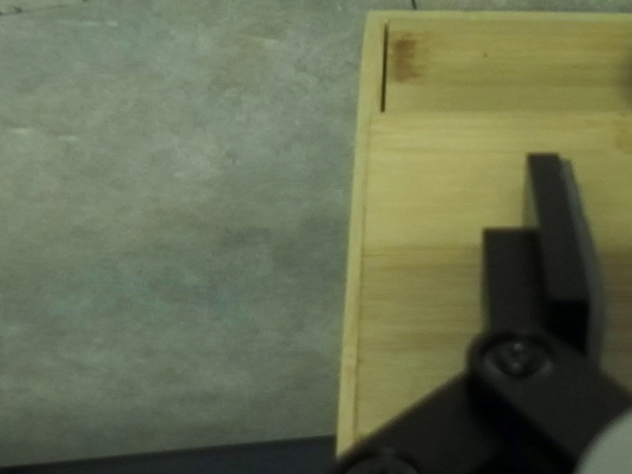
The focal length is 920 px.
depth gap point [200, 10] vs point [597, 313] (m): 0.17
est. distance point [564, 435] to point [134, 109] (m): 0.25
point [238, 214] distance from viewpoint (m): 0.36
depth reading for point [444, 0] (m): 0.27
depth reading for point [134, 109] (m): 0.32
